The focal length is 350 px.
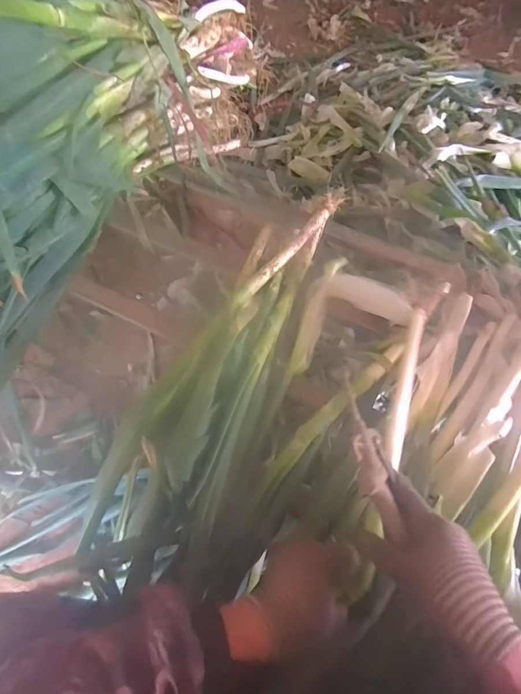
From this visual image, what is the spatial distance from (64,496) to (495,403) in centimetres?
82.0

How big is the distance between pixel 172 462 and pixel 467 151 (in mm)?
1077

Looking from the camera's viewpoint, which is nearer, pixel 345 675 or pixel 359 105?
pixel 345 675

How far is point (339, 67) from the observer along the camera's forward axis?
1342 mm

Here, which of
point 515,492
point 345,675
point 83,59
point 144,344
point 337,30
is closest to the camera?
point 345,675

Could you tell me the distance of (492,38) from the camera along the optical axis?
1484 mm

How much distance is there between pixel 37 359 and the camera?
22.80 inches

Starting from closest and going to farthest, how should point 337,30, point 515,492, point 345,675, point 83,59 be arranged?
1. point 345,675
2. point 515,492
3. point 83,59
4. point 337,30

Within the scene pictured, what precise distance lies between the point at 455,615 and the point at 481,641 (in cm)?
2.0

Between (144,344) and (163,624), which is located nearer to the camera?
(163,624)

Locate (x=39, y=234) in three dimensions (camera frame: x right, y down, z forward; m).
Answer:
(-0.357, -0.182, 0.559)

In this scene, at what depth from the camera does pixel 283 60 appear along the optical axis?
4.490 feet

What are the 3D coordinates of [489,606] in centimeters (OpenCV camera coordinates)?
(17.9, 20.3, 27.0)

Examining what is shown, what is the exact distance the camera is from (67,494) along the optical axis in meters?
0.73

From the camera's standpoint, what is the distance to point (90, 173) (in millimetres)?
576

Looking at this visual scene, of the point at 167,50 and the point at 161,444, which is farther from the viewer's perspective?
the point at 167,50

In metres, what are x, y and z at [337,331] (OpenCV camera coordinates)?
(0.184, -0.036, 0.822)

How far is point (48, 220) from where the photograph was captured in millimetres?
562

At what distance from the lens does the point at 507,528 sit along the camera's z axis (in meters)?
0.44

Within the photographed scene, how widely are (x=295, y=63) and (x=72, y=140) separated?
4.042ft

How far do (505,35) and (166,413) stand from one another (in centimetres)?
212.6

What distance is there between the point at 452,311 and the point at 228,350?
0.40m

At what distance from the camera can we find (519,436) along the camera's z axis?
19.55 inches
